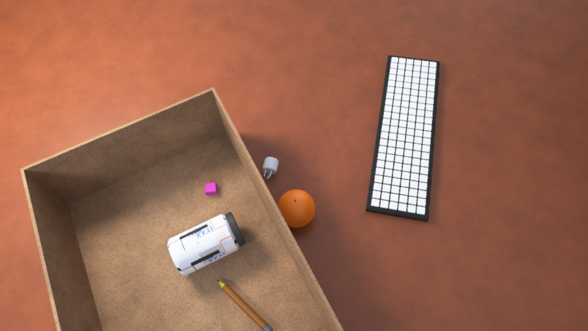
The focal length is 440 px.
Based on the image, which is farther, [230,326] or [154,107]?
[154,107]

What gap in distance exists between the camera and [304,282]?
0.874 m

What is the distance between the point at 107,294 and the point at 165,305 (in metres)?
0.123

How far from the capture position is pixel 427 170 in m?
0.963

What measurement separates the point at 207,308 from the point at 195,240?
0.139m

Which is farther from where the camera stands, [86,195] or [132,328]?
[86,195]

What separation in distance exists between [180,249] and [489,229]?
2.053 ft

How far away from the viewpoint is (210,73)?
1.145 metres

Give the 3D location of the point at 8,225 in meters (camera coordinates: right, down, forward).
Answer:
(-0.629, 0.132, 0.970)

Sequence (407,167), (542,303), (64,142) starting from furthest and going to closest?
(64,142), (407,167), (542,303)

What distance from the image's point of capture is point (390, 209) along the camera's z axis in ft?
3.044

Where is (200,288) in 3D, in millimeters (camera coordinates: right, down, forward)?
(-187, 246, 880)

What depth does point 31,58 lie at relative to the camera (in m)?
1.204

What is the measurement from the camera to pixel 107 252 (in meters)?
0.926

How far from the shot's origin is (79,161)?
2.921 feet

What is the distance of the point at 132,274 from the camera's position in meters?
0.901

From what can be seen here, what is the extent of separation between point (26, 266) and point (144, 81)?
1.679ft

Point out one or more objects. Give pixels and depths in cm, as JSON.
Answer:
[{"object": "charger", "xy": [270, 166], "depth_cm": 97.4}, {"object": "jar", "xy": [205, 243], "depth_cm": 84.4}, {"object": "marker", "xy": [245, 307], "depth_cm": 84.5}, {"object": "block", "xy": [210, 188], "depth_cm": 96.6}]
